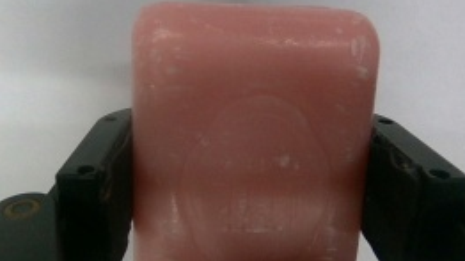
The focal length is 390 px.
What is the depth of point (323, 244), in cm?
7.9
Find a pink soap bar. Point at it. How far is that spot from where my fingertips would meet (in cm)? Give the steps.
Where the fingertips would meet: at (234, 142), depth ≈ 11.2 cm
Pink soap bar: at (254, 75), depth ≈ 7.3 cm
Forward = object depth − fingertip depth = 7.3 − 11.2 = -3.9 cm
Right of the fingertips ≈ 0.1 cm
Down from the fingertips ≈ -1.5 cm
Distance = √(forward² + right² + down²) = √((-3.9)² + 0.1² + (-1.5)²) = 4.2 cm
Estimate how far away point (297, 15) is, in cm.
7.6
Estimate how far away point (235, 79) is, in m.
0.073
